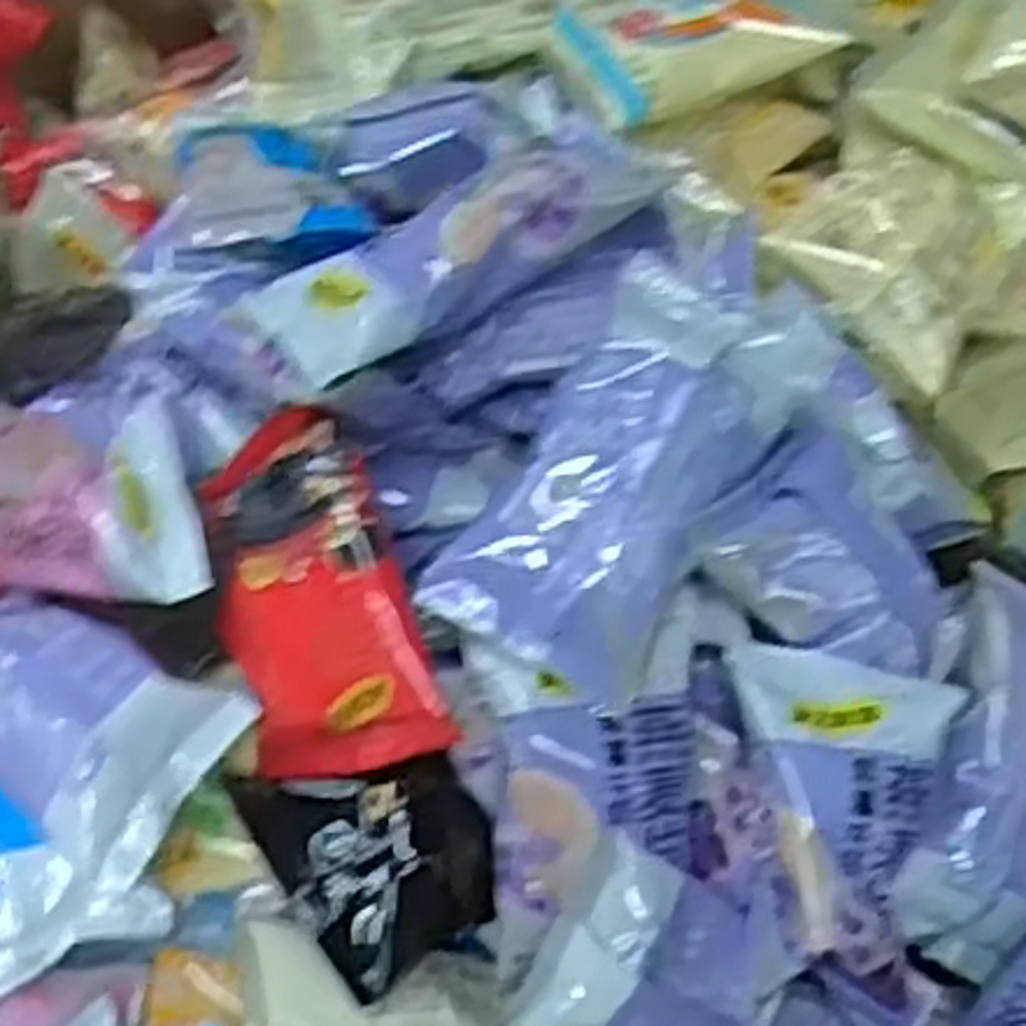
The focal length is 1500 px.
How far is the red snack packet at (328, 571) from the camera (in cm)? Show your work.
Endpoints: (265, 421), (371, 774)
True span ≈ 10.7 cm
Apparent span = √((371 − 265)² + (774 − 421)²) = 369 px
Depth = focal length × true span ÷ apparent span = 1500 × 10.7 ÷ 369 = 43.5 cm
